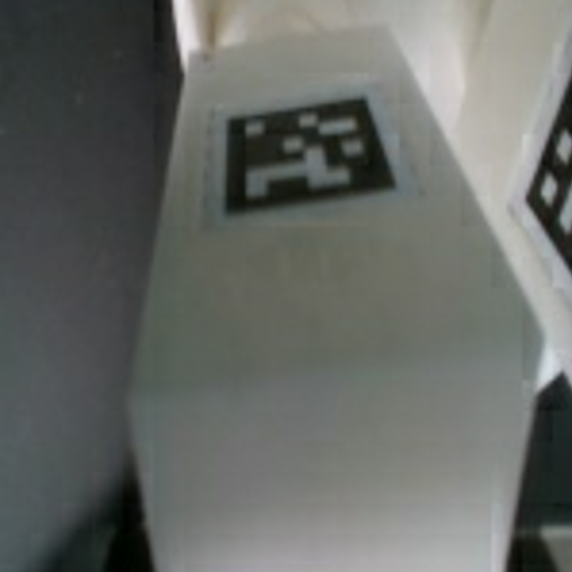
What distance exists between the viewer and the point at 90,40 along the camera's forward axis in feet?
0.49

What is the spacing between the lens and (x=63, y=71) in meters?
0.15

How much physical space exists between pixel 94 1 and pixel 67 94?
0.02 metres

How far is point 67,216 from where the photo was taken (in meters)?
0.16

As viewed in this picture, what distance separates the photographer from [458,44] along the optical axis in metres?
0.16

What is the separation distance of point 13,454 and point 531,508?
16.1 cm

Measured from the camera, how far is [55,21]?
148mm

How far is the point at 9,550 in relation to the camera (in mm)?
189

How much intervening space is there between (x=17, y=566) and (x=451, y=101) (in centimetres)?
15.2

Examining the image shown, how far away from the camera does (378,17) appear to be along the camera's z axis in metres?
0.15

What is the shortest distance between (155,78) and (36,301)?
5.0 cm

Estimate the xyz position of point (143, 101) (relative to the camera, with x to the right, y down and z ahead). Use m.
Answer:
(-0.037, -0.027, 0.155)

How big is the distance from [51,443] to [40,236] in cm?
3.8

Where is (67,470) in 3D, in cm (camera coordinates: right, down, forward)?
(-6.6, 3.1, 18.3)

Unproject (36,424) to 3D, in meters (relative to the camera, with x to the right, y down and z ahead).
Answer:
(-0.073, 0.023, 0.178)

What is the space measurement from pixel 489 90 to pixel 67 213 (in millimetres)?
110

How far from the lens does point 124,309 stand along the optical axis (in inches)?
6.71

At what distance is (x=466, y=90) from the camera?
0.507 ft
